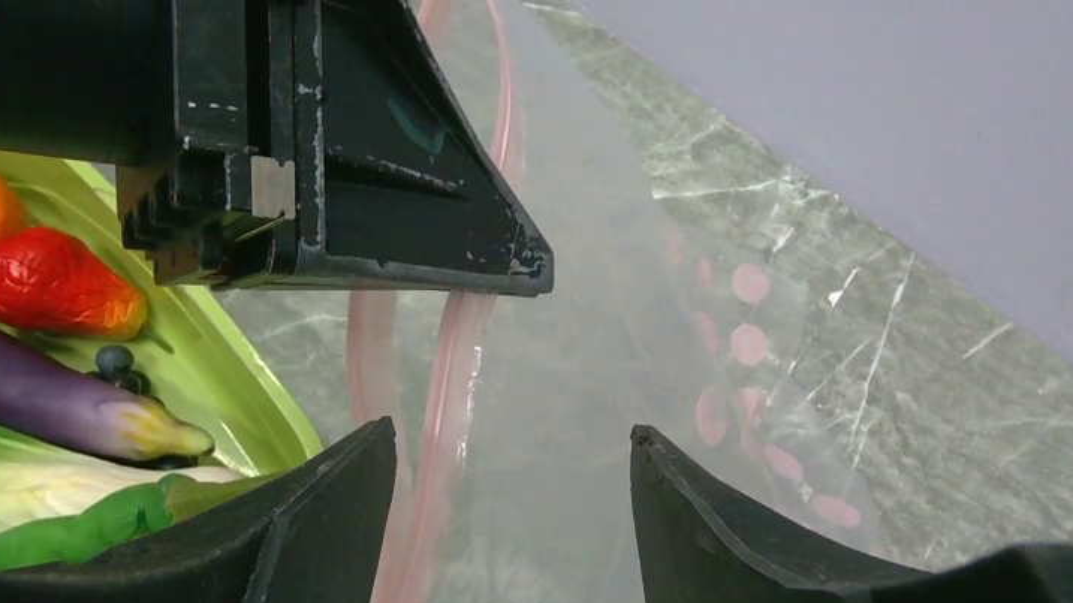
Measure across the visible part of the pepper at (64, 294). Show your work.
Physical size: about 5.3 cm
Edge pixels: (60, 332), (71, 237)
Size in pixels = sqrt((71 - 60)^2 + (332 - 237)^2) = 96 px
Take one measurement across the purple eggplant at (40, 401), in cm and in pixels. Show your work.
Physical size: about 4.0 cm
Edge pixels: (29, 434), (55, 359)
Size in pixels = sqrt((55 - 29)^2 + (434 - 359)^2) = 79 px
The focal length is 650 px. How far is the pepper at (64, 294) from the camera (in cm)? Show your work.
Distance from the camera = focal length * physical size / size in pixels = 650 * 5.3 / 96 = 35.9 cm
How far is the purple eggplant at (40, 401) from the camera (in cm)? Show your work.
Distance from the camera = focal length * physical size / size in pixels = 650 * 4.0 / 79 = 32.9 cm
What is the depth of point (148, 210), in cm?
13.0
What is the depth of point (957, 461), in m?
0.455
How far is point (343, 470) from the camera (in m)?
0.111
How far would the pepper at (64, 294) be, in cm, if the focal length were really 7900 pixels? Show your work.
Distance from the camera = focal length * physical size / size in pixels = 7900 * 5.3 / 96 = 436.1 cm
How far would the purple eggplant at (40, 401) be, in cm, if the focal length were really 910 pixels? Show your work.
Distance from the camera = focal length * physical size / size in pixels = 910 * 4.0 / 79 = 46.1 cm
